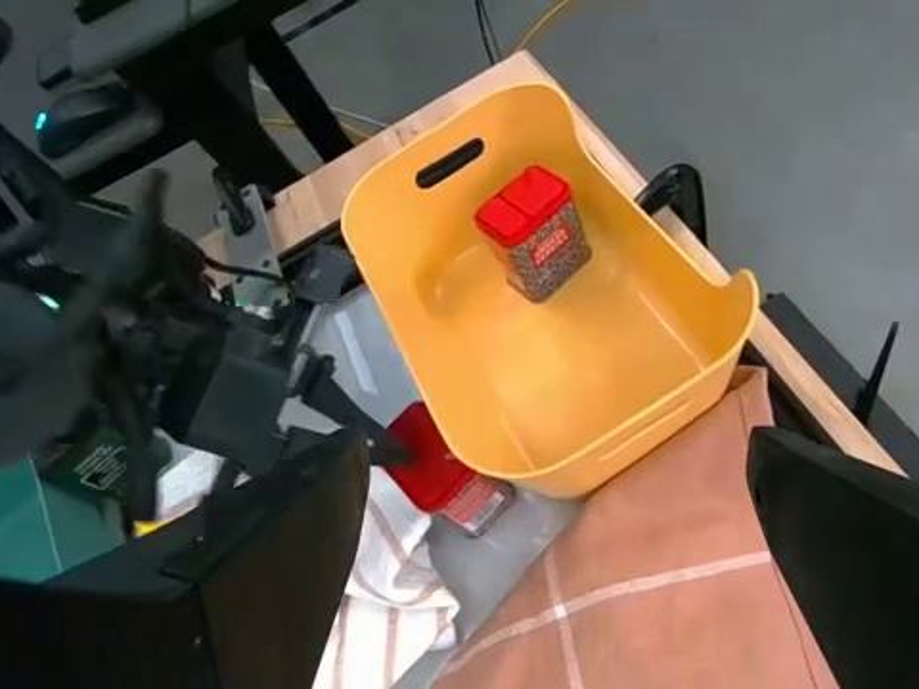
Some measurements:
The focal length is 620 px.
Input: For alignment with the container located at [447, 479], what lateral step should the arm take, in millimeters? A rough figure will do. Reply in plain English.
Output: Laterally, the container lies away from the gripper tips by 45 millimeters to the left.
Input: Ignoring left-right and up-down, how far ahead of the fingers along the gripper's axis is the container, in millimeters? A rough figure will do. Reply in plain English.
Output: The gripper's remaining advance to be level with the container is 220 millimeters.
